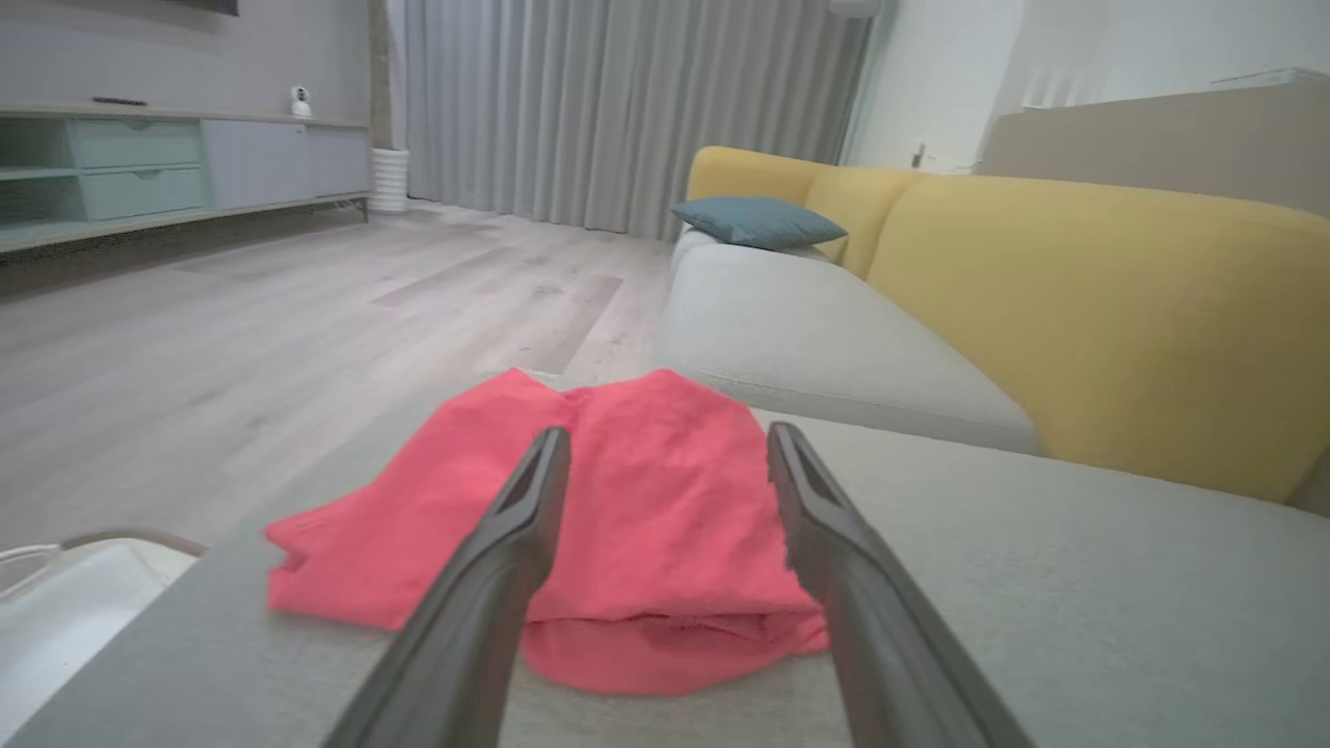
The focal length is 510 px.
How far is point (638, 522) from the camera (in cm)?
23.4
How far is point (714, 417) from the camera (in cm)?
27.8
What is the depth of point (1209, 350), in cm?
57.2
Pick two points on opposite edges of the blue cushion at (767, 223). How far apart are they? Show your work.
Physical size: about 63.9 cm
Endpoints: (672, 209), (845, 235)
Size in the image = sqrt((845 - 672)^2 + (235 - 209)^2) = 175 px
